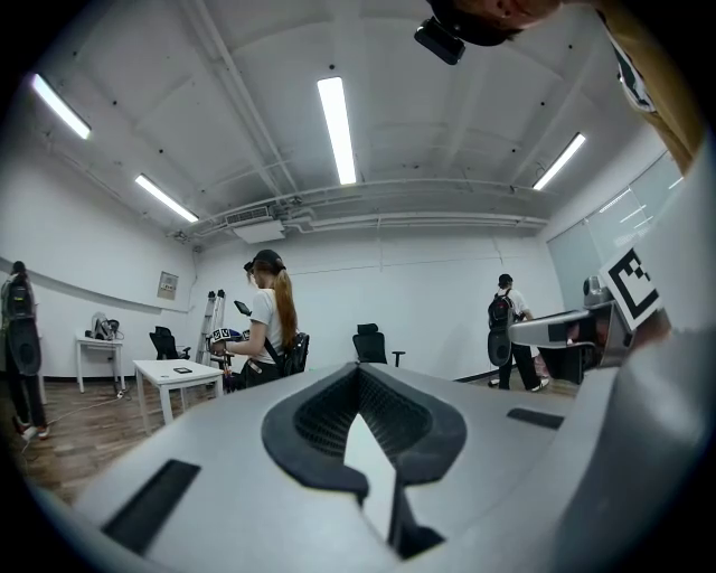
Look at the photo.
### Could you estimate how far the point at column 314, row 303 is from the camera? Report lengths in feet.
9.5 feet

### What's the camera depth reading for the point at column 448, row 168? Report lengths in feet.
8.4 feet

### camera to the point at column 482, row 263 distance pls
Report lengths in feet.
9.3 feet

